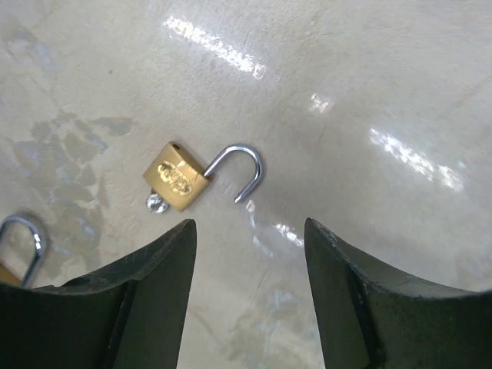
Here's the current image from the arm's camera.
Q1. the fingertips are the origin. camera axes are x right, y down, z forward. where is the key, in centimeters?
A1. [-6.7, -0.7, 6.7]

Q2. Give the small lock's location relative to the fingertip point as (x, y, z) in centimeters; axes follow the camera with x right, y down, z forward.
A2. [-4.6, -2.1, 4.6]

